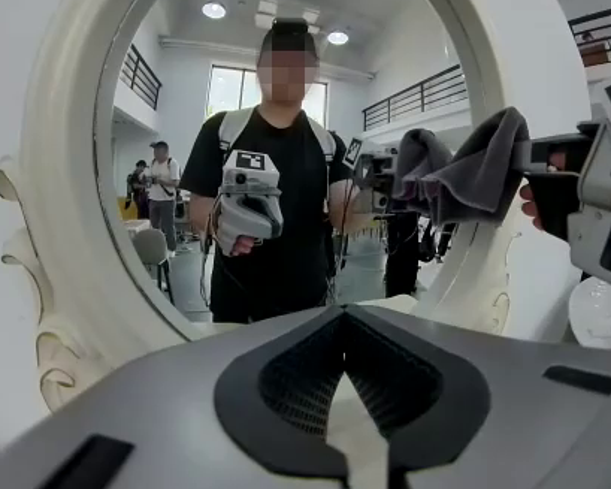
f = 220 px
Between the cloth at pixel (471, 160) and point (474, 313), what's the distance? A rough figure will do. Answer: 23 cm
Need to know if the cloth at pixel (471, 160) is further from the camera than point (511, 298). Yes or no? Answer: no
Estimate the distance from the camera to point (475, 217). A rough figure will do. Answer: 19 cm
How far back from the lens is point (507, 223)? A rough figure will do. Answer: 25 cm
which is nearer, point (474, 313) or point (295, 380) Answer: point (295, 380)
depth of point (514, 292)
A rough figure will do. Answer: 32 cm
How far does the camera sit from point (490, 21)? A rough figure will do. Answer: 15 cm
Determine the distance from point (295, 380) to point (475, 217). A rough figure will do. Answer: 22 cm
